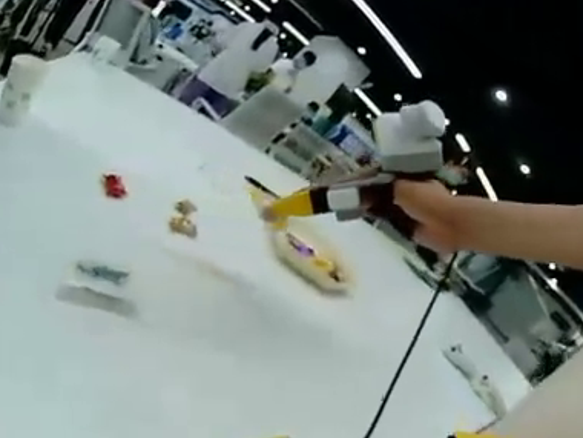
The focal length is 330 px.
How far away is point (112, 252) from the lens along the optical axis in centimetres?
30.4

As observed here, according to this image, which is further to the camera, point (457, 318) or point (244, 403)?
point (457, 318)

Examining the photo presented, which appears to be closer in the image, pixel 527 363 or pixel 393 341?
pixel 393 341

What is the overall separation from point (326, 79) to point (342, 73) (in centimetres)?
31.3

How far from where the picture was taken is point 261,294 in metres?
0.432

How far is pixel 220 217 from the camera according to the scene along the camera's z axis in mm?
547

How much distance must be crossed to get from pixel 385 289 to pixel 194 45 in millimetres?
5269

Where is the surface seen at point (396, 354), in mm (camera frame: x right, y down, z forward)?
(193, 251, 547)

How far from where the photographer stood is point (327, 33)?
5.390 m

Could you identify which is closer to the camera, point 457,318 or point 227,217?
point 227,217

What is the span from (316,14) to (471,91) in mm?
3139

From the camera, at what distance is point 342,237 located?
3.415 ft

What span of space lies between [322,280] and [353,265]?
1.036ft

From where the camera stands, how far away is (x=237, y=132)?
6.457 ft

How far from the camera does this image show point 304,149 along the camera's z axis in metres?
3.394

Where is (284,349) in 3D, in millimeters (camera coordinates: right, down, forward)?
(-12, 150, 359)

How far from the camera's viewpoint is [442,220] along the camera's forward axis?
307 millimetres
